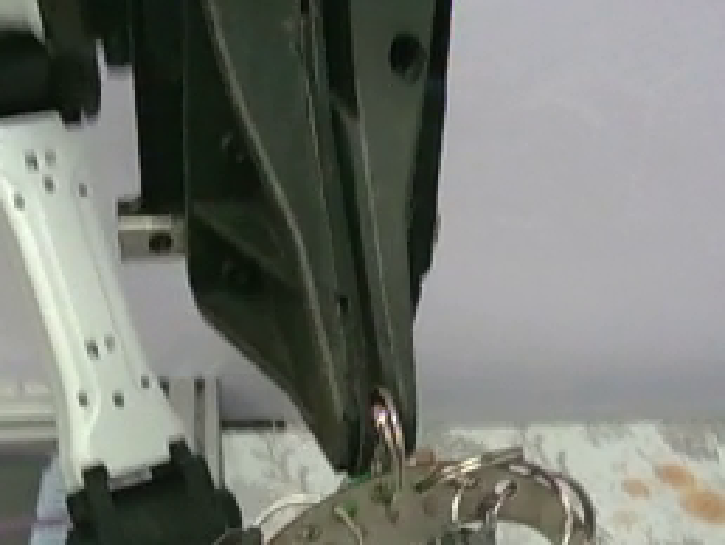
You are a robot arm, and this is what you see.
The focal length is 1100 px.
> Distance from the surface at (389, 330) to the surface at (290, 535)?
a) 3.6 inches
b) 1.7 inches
b
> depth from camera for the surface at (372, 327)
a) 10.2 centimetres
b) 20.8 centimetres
b
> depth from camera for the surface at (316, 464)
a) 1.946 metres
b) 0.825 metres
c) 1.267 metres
b
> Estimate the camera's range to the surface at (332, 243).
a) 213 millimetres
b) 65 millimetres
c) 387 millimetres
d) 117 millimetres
a
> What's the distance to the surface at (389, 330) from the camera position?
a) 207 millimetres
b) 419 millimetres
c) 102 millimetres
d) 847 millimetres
a
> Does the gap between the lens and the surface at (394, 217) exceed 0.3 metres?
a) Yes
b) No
b
